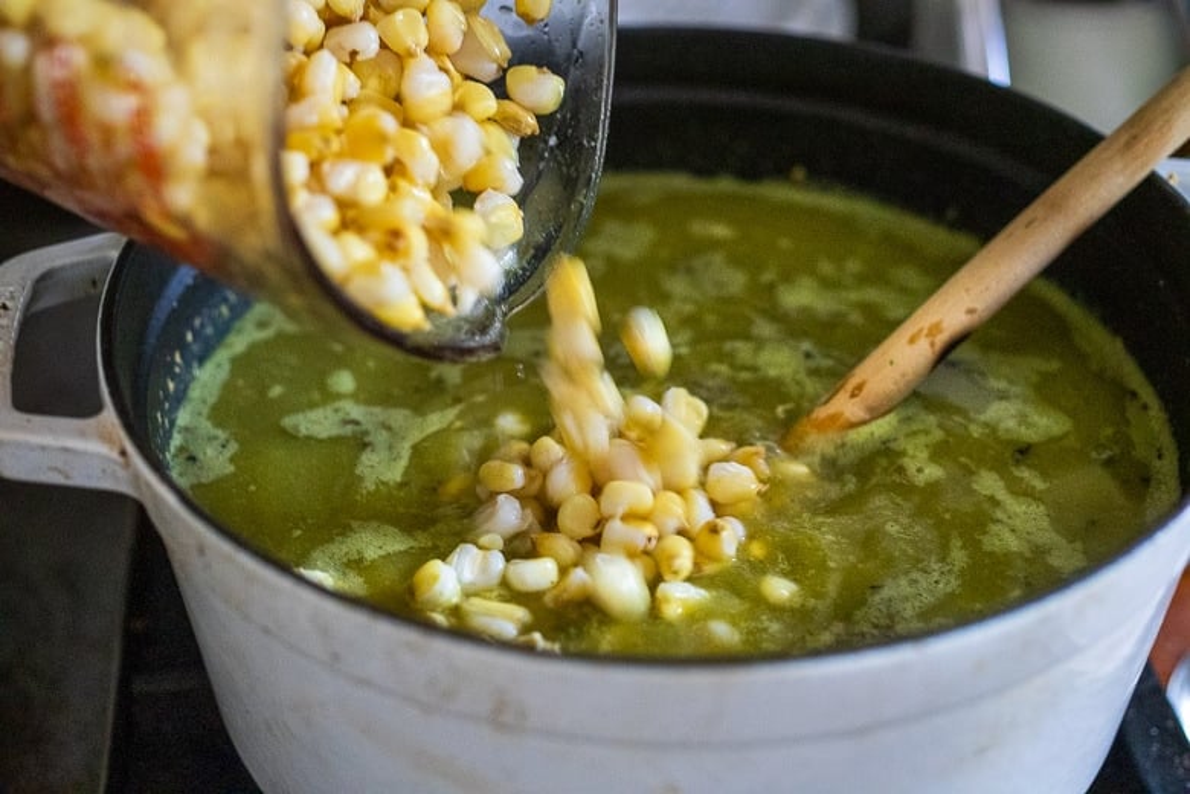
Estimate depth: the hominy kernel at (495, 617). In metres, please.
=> About 0.474 metres
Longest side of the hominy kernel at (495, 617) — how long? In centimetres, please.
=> About 1.6 centimetres
